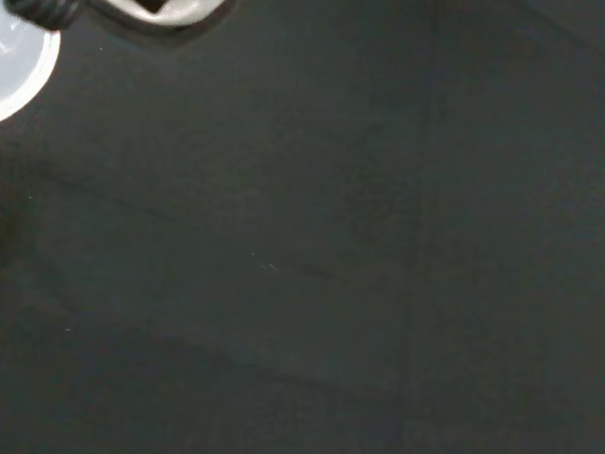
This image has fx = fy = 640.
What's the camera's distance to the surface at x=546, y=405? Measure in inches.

17.5 in or so.

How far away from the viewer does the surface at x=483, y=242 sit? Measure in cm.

Close to 47.3 cm.

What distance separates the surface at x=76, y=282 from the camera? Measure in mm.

334 mm.

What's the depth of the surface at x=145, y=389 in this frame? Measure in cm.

It's about 32.9 cm away.

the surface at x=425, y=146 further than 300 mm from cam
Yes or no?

Yes

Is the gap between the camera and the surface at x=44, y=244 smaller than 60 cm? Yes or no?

Yes

